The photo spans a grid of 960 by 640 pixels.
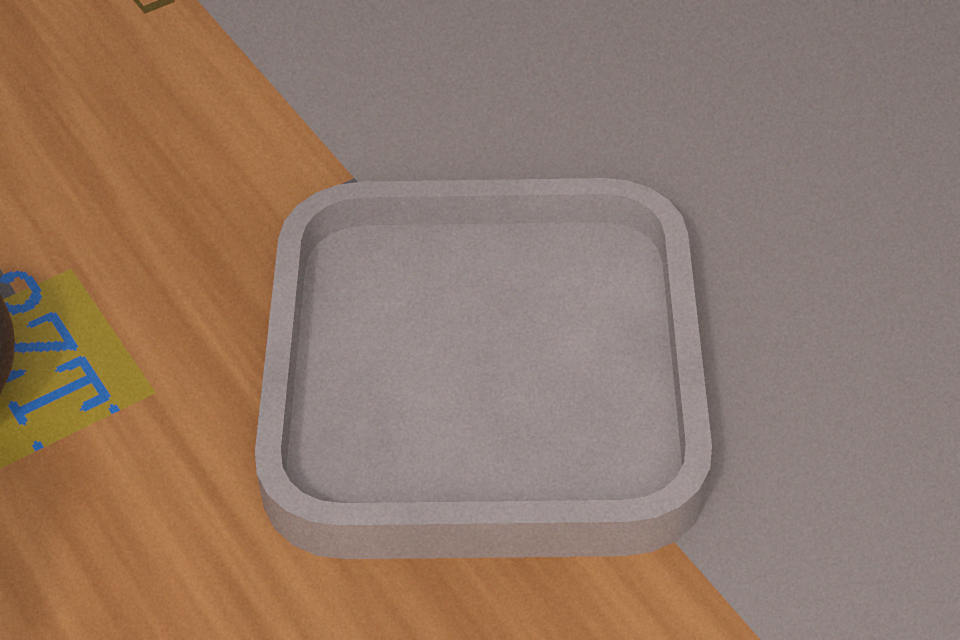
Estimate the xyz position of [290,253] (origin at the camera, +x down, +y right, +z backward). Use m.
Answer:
(-0.016, -0.045, -0.396)

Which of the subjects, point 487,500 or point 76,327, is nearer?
point 487,500

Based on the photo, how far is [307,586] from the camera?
1.148 feet

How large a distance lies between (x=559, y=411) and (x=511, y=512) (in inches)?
1.45

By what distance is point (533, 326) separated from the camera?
392mm

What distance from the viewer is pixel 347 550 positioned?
35.2 centimetres

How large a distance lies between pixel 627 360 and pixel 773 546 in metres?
0.056

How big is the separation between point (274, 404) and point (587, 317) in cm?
7.7

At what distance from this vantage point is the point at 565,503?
34.7 centimetres

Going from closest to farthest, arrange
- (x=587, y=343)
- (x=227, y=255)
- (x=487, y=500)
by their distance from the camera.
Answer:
(x=487, y=500)
(x=587, y=343)
(x=227, y=255)

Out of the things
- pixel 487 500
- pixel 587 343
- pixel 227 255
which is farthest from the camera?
pixel 227 255

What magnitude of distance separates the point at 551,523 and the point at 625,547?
0.018 m

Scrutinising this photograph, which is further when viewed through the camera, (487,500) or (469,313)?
(469,313)

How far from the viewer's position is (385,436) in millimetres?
372

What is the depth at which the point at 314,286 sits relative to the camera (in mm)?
402

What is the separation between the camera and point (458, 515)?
1.134 feet

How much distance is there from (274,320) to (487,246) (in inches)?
2.30

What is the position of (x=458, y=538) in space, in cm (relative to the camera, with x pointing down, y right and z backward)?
(4.5, -0.4, -34.8)

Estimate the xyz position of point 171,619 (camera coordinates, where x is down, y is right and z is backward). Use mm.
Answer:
(62, -63, -345)

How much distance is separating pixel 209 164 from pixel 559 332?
0.354 feet

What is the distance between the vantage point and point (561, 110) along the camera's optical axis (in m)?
0.446

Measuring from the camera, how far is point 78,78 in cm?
45.8
